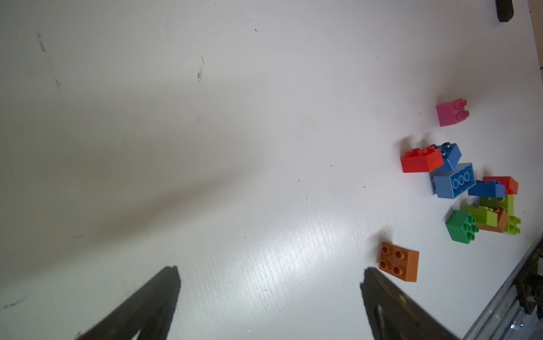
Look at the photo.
> the small red lego brick at pixel (x=419, y=161), width
Measure in millimeters. Roughly is fine. Format: JSON
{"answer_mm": 27}
> Find the real distance, not the image one, between the small red lego brick at pixel (x=419, y=161) and the orange square lego brick at pixel (x=398, y=262). Measure in millimeters. Roughly is fine. Format: JSON
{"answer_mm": 118}
